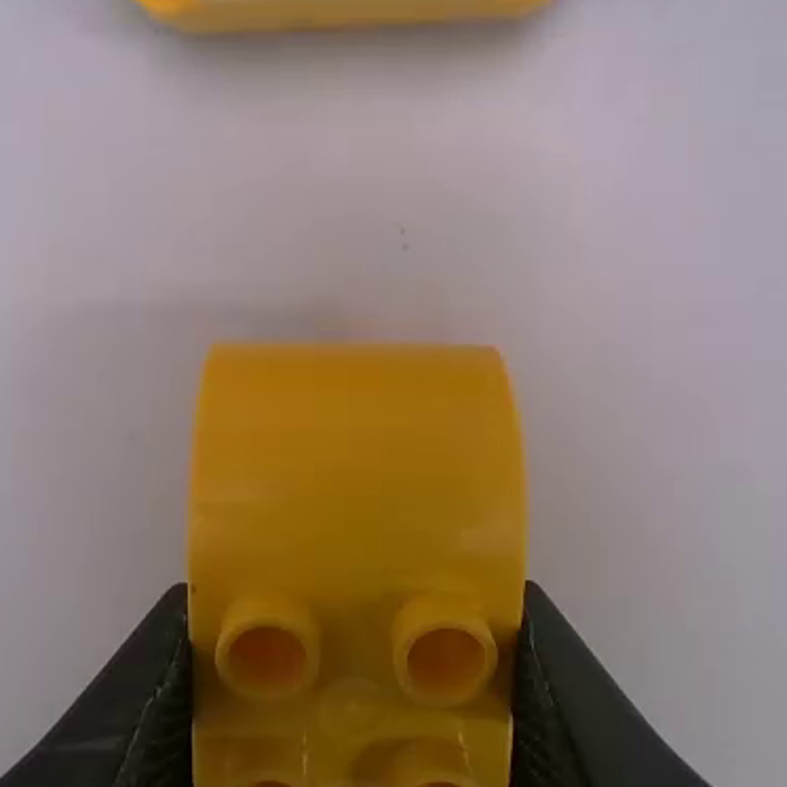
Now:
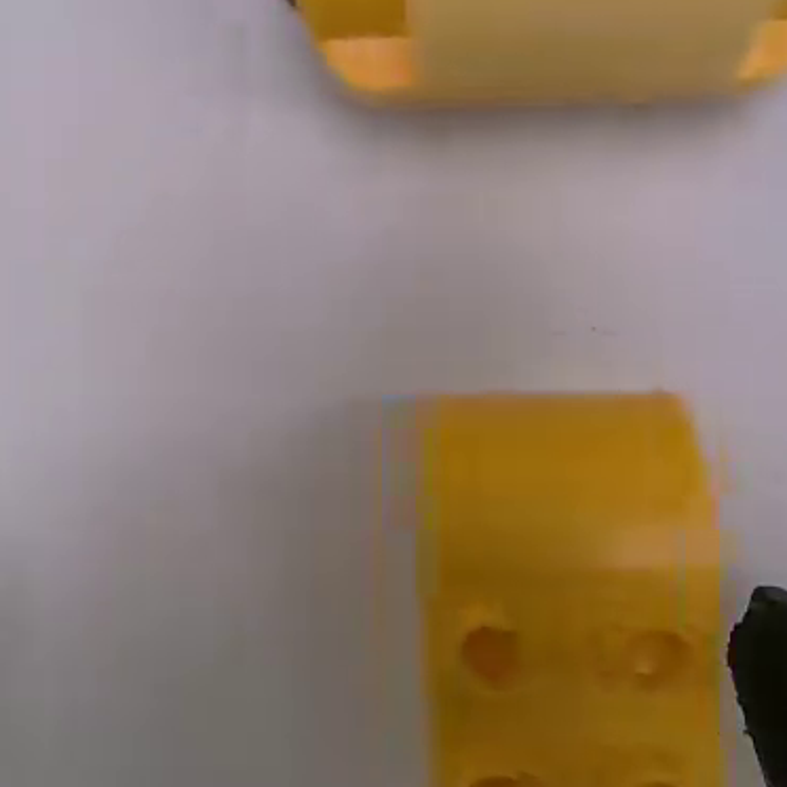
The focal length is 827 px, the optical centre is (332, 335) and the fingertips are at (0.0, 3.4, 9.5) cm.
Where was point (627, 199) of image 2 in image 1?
[433, 120]
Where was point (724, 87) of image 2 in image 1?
[497, 6]
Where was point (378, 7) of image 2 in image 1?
out of view
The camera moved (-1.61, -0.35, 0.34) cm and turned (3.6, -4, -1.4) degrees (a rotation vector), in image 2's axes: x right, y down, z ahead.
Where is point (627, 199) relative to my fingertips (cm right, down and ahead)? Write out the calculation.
Same point in image 1: (433, 120)
Lens distortion: small
Corrected for the turn = (433, 120) rotated by (-3.6, 4, 1.4) degrees = (495, 176)
Parallax in x = 495 - 627 = -132 px
Pixels from centre = 495 - 332 = 163 px
Depth = (focal length * move right - pixels from centre * move ahead) / parallax = (827 * (-1.61) - 163 * 0.34) / (-132) = (-1331.47 - 55.42) / (-132) = -1386.89 / (-132) = 10.5 cm
Right of the camera = (x - centre x) * depth / focal length = (627 - 332) * 10.5 / 827 = 3.7 cm
Down from the camera = (y - centre y) * depth / focal length = (199 - 335) * 10.5 / 827 = -1.7 cm
Offset = (right, down, depth) - fingertips = (3.7, -1.7, 10.5) - (0.0, 3.4, 9.5) = (3.7, -5.1, 1.0) cm
Between the fingers? no
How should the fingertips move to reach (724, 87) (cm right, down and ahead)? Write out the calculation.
Same point in image 1: (497, 6)
Lens distortion: small
Corrected for the turn = (497, 6) rotated by (-3.6, 4, 1.4) degrees = (561, 65)
Parallax in x = 561 - 724 = -163 px
Pixels from centre = 561 - 332 = 229 px
Depth = (focal length * move right - pixels from centre * move ahead) / parallax = (827 * (-1.61) - 229 * 0.34) / (-163) = (-1331.47 - 77.86) / (-163) = -1409.33 / (-163) = 8.6 cm
Right of the camera = (x - centre x) * depth / focal length = (724 - 332) * 8.6 / 827 = 4.1 cm
Down from the camera = (y - centre y) * depth / focal length = (87 - 335) * 8.6 / 827 = -2.6 cm
Offset = (right, down, depth) - fingertips = (4.1, -2.6, 8.6) - (0.0, 3.4, 9.5) = (4.1, -6.0, -0.9) cm
Between the fingers? no
